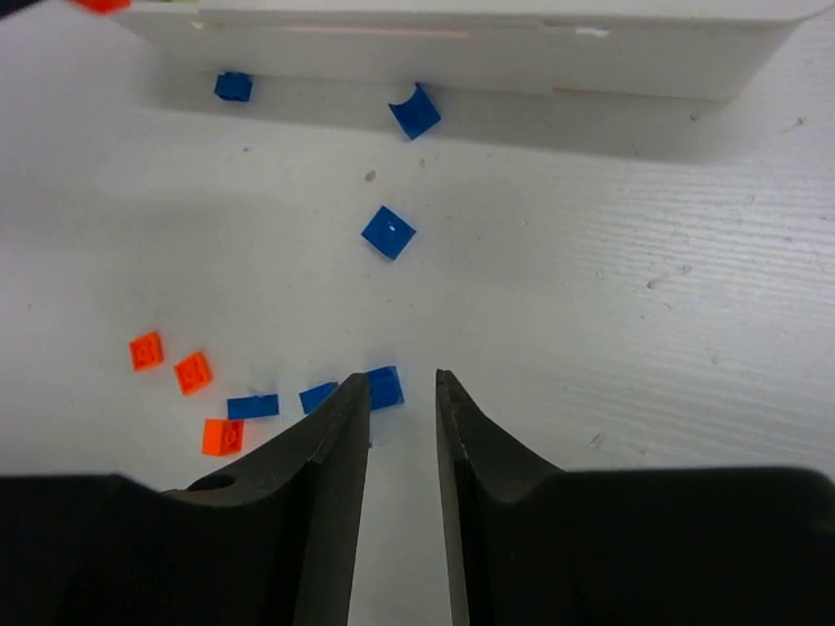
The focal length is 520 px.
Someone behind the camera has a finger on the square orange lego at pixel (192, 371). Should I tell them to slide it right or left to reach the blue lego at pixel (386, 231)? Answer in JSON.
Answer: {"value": "right"}
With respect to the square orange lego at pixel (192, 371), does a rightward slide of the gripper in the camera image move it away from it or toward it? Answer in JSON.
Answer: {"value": "away from it"}
